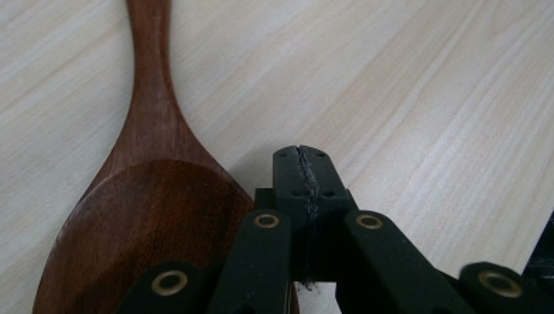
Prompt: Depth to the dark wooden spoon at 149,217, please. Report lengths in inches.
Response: Looks like 3.4 inches.

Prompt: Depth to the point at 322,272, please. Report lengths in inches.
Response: Looks like 3.2 inches.

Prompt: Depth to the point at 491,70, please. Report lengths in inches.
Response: Looks like 6.0 inches.

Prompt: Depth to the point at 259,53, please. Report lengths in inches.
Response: Looks like 5.1 inches.

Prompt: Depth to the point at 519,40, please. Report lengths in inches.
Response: Looks like 6.4 inches.

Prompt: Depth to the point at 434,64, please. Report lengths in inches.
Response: Looks like 5.8 inches.

